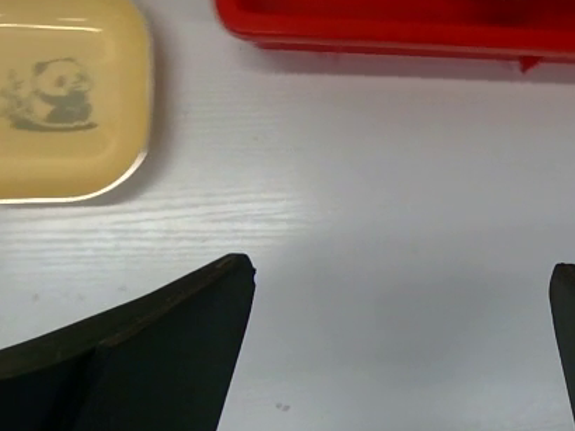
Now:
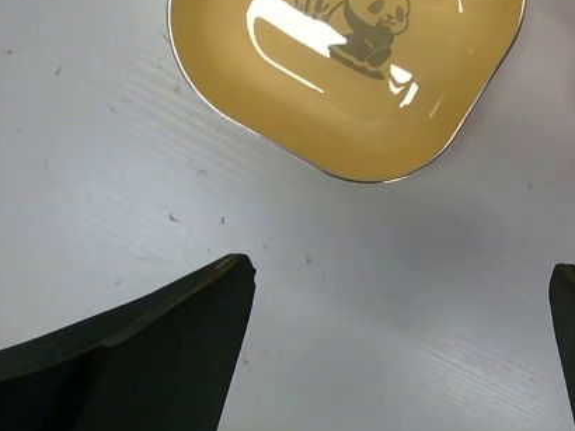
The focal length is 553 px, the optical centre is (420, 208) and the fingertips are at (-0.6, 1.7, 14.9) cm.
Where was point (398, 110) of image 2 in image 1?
[119, 138]
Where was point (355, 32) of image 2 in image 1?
[56, 106]
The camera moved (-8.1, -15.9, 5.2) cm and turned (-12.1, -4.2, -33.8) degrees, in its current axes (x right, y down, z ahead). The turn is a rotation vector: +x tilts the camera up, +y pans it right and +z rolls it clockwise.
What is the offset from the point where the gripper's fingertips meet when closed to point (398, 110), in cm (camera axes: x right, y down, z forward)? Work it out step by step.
Match in image 1: (119, 138)
Lens distortion: small
With the camera's turn undone = (119, 138) rotated by (12.1, 4.2, 33.8) degrees = (273, -131)
Shift in y = -131 − 110 = -241 px
Pixels from centre = -131 − 208 = -339 px
Depth = (focal length × move down − pixels from centre × move ahead) / shift = (553 × (-15.9) − (-339) × 5.2) / (-241) = (-8792.7 − (-1762.8)) / (-241) = -7029.9 / (-241) = 29.2 cm
Right of the camera = (x − centre x) × depth / focal length = (398 − 420) × 29.2 / 553 = -1.2 cm
Down from the camera = (y − centre y) × depth / focal length = (110 − 208) × 29.2 / 553 = -5.2 cm
Offset = (right, down, depth) − fingertips = (-1.2, -5.2, 29.2) − (-0.6, 1.7, 14.9) = (-0.6, -6.9, 14.3) cm
If I closed now, would that point be between the fingertips? no
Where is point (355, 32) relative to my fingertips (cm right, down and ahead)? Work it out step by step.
Match in image 1: (56, 106)
Lens distortion: small
With the camera's turn undone = (56, 106) rotated by (12.1, 4.2, 33.8) degrees = (234, -200)
Shift in y = -200 − 32 = -232 px
Pixels from centre = -200 − 208 = -408 px
Depth = (focal length × move down − pixels from centre × move ahead) / shift = (553 × (-15.9) − (-408) × 5.2) / (-232) = (-8792.7 − (-2121.6)) / (-232) = -6671.1 / (-232) = 28.8 cm
Right of the camera = (x − centre x) × depth / focal length = (355 − 420) × 28.8 / 553 = -3.4 cm
Down from the camera = (y − centre y) × depth / focal length = (32 − 208) × 28.8 / 553 = -9.2 cm
Offset = (right, down, depth) − fingertips = (-3.4, -9.2, 28.8) − (-0.6, 1.7, 14.9) = (-2.8, -10.9, 13.9) cm
If I closed now, would that point be between the fingertips? no
